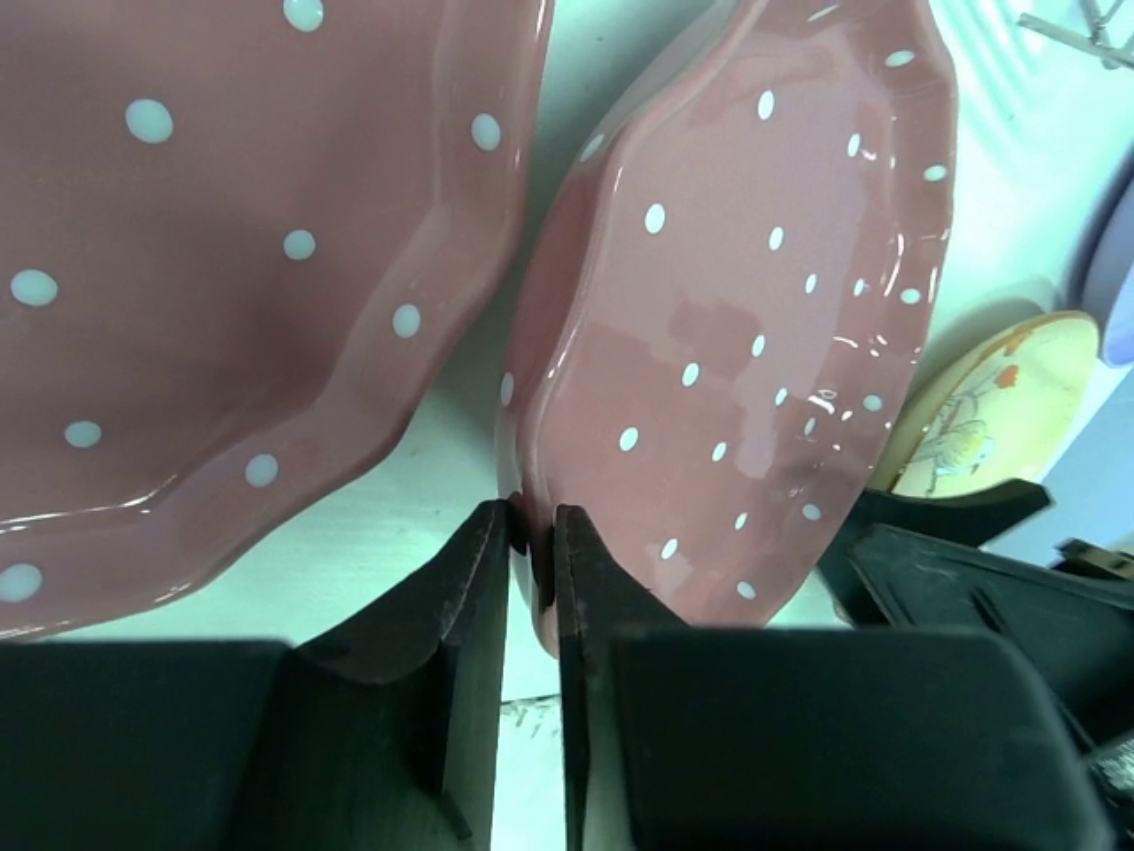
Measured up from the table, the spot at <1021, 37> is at 0.0 cm.
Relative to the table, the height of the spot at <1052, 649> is 11.9 cm.
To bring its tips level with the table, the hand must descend 4.8 cm.
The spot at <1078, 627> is 12.0 cm above the table.
